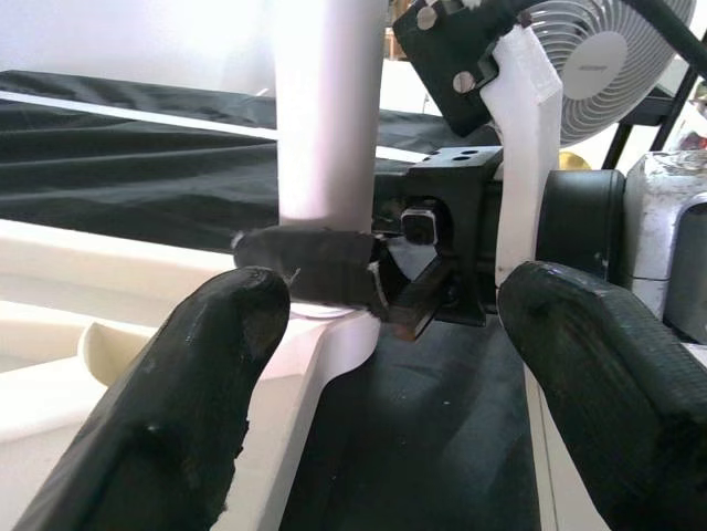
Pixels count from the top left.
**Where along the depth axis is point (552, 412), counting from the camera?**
Point (552, 412) lies at roughly 7.9 centimeters from the camera.

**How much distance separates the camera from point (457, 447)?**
Measured from the camera, point (457, 447) is 18.9 centimeters away.

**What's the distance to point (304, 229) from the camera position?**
The range from the camera to point (304, 229) is 15.8 centimeters.

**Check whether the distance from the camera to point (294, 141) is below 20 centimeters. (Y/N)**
Y

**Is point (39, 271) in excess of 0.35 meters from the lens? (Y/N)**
N

